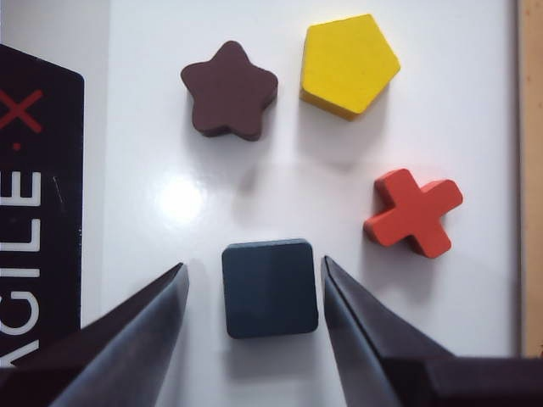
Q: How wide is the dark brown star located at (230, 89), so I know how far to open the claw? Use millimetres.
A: roughly 34 millimetres
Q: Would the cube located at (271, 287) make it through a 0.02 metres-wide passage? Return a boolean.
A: false
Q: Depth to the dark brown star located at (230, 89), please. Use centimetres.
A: roughly 14.0 centimetres
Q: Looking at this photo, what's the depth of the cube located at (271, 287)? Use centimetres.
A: roughly 13.4 centimetres
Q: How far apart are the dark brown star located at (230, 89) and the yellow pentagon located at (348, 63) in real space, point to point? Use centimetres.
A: roughly 4.4 centimetres
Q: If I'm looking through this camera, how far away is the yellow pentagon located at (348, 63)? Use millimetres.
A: roughly 141 millimetres
